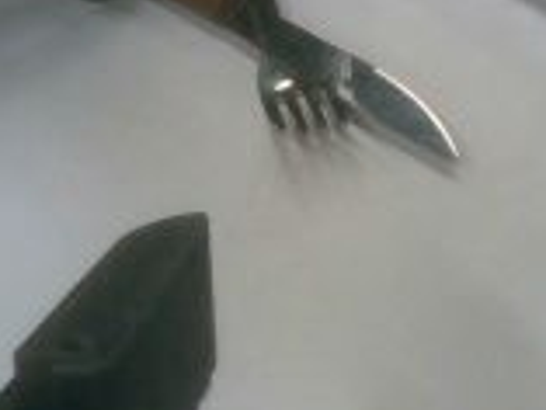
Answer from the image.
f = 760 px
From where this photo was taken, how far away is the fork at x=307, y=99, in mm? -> I'd say 240 mm.
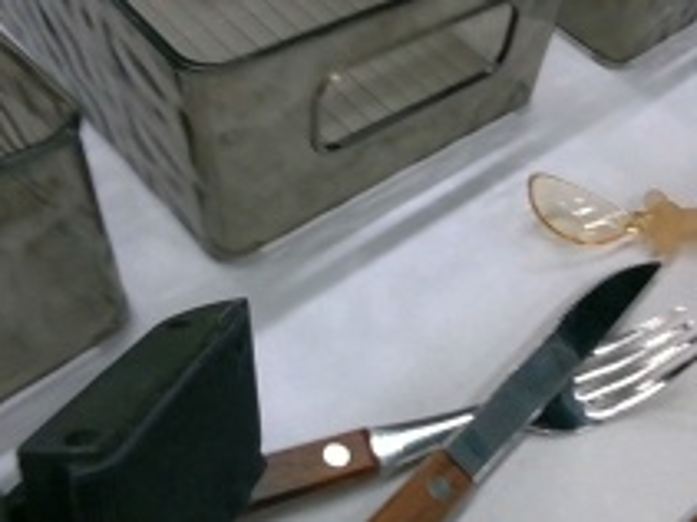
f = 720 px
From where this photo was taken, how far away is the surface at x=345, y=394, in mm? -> I'd say 208 mm.
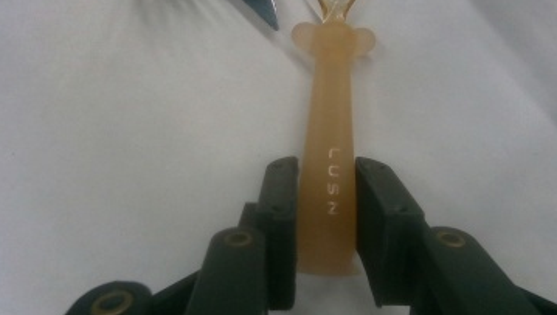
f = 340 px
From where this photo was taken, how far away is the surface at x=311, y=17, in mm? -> I'd say 121 mm.
